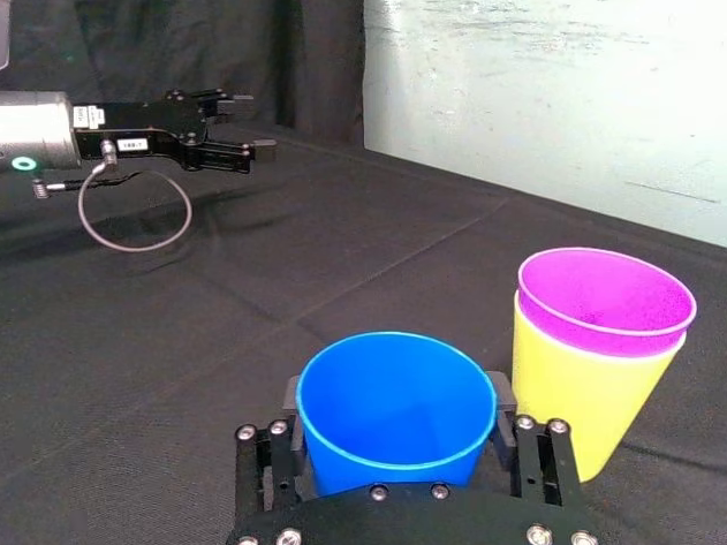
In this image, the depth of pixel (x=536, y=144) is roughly 76.2 cm.
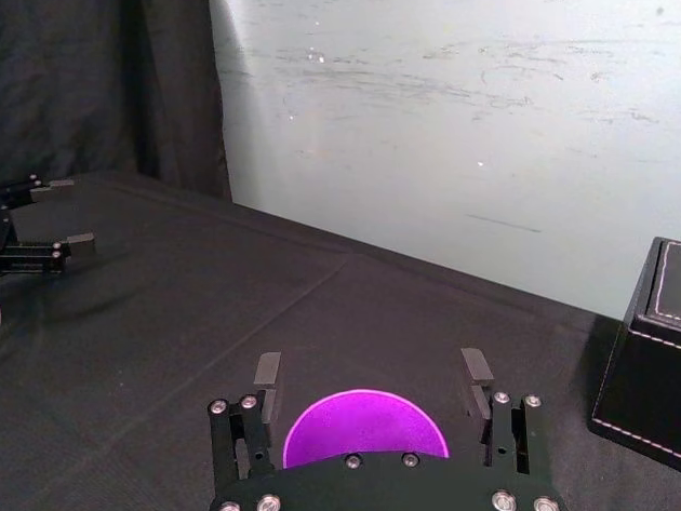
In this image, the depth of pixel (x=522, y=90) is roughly 58.5 cm.
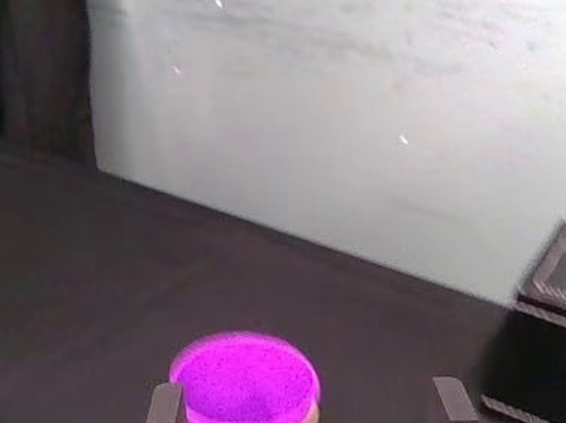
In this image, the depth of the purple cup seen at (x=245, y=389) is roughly 27.4 cm.
